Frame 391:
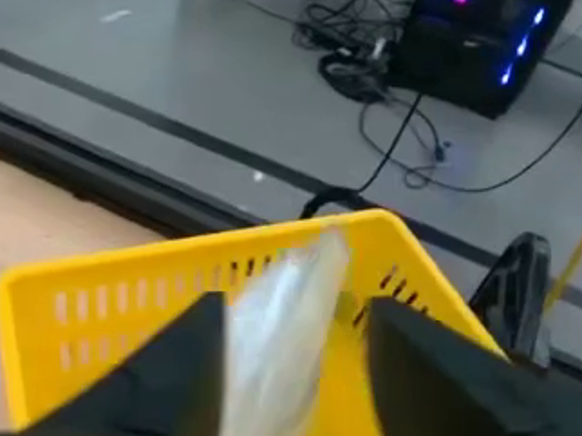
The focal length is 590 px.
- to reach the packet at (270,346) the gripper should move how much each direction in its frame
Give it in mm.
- 3 millimeters to the left, then 14 millimeters down, then 11 millimeters forward.
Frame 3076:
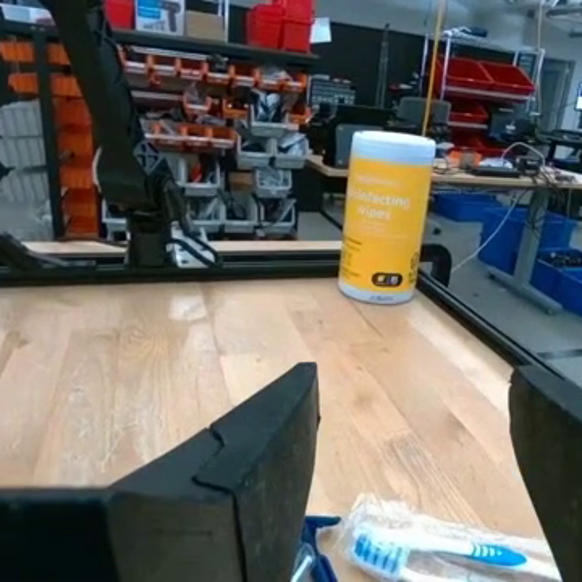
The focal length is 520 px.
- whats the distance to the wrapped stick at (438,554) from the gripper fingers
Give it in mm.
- Approximately 254 millimeters.
